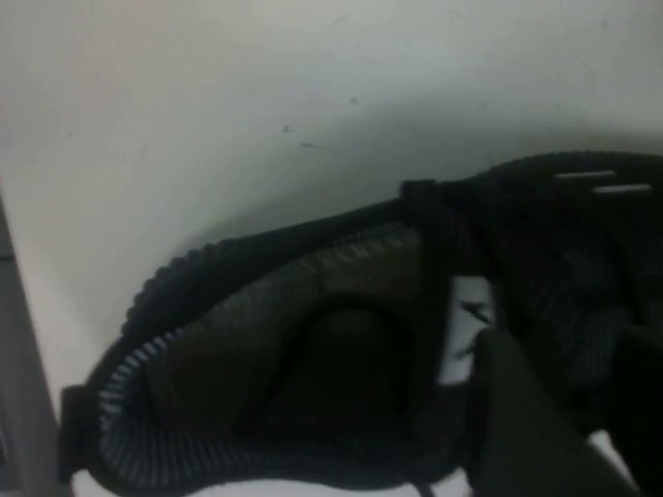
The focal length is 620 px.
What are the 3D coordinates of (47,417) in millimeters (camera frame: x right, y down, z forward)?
(-114, 67, 260)

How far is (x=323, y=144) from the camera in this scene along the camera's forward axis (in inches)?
10.44

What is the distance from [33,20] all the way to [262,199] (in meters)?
0.132

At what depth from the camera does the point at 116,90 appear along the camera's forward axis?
27.4 centimetres

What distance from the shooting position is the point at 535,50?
264 millimetres

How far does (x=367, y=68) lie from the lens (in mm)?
268

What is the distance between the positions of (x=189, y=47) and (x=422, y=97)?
10.4 cm

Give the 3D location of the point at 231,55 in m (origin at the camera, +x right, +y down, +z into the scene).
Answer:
(-0.040, -0.087, 0.272)

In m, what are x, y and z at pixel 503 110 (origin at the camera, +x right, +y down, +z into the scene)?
(0.076, -0.061, 0.262)

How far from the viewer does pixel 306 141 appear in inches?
10.46

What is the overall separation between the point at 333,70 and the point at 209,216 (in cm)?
8.2

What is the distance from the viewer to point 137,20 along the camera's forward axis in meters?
0.277

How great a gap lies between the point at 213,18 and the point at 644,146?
0.190m

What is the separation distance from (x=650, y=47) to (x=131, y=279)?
238 mm

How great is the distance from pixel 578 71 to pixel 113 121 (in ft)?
0.651

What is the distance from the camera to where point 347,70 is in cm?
26.8

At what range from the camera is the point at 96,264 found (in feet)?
0.872

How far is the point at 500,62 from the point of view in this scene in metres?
0.265
